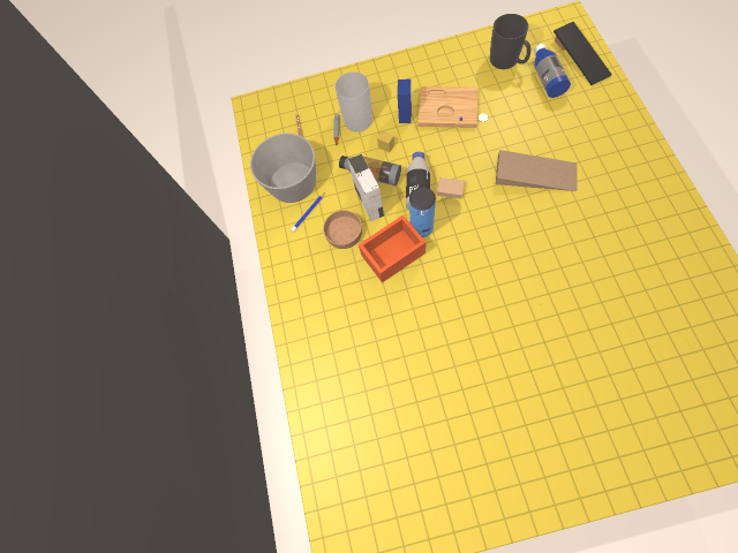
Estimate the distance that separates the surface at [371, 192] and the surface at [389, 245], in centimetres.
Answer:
about 13.4cm
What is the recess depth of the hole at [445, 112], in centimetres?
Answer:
about 0.7cm
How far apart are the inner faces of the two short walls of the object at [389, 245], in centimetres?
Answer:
about 10.3cm
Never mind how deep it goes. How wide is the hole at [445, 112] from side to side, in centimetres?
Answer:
about 4.3cm
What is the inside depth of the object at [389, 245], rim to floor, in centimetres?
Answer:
about 5.1cm
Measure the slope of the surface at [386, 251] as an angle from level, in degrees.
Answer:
about 0 degrees
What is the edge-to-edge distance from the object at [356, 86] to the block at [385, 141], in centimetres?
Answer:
about 5.4cm
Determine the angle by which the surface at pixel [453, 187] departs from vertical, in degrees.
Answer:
about 89 degrees
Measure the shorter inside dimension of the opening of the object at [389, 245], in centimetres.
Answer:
about 6.7cm
